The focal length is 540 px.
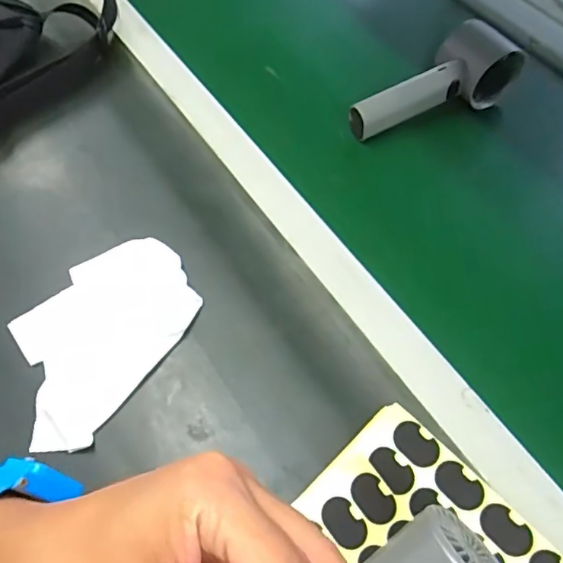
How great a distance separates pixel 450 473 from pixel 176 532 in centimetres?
20.3

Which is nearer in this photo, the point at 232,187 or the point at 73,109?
the point at 232,187

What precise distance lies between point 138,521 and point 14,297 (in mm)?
290

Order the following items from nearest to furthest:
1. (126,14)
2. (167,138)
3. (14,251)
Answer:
(14,251) → (167,138) → (126,14)

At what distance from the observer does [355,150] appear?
490mm

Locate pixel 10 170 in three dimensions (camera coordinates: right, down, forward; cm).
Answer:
(-23.8, -9.7, 47.0)

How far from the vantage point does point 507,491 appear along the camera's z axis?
1.025 ft

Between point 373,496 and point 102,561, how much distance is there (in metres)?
0.19

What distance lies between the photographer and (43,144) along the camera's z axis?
0.48m

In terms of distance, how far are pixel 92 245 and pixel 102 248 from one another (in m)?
0.01

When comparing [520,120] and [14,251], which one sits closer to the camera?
[14,251]

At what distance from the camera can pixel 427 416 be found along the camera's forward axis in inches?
13.61

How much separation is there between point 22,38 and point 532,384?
0.56 m

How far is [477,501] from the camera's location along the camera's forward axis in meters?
0.31

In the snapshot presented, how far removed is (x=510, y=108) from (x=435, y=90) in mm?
96

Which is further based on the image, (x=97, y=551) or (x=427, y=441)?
(x=427, y=441)

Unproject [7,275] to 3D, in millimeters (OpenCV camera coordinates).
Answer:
(-213, -5, 417)

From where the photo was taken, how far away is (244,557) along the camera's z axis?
160mm

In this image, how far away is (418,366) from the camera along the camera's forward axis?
14.23 inches

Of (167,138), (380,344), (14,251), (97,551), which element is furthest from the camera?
(167,138)

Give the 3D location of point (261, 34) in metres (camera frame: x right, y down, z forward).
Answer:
(-0.025, -0.307, 0.667)

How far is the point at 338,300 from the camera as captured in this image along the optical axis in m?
0.39

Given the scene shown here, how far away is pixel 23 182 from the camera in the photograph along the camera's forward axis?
46.4 cm
